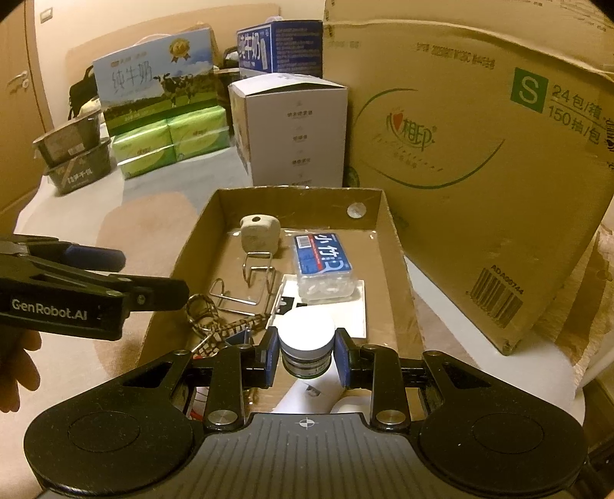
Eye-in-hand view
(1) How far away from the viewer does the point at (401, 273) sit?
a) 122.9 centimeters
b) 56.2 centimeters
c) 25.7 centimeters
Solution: c
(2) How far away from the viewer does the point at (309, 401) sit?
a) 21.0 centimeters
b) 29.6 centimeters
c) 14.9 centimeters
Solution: a
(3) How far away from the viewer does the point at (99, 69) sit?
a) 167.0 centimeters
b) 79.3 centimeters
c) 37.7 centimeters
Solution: c
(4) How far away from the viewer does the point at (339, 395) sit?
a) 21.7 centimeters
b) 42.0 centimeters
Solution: a
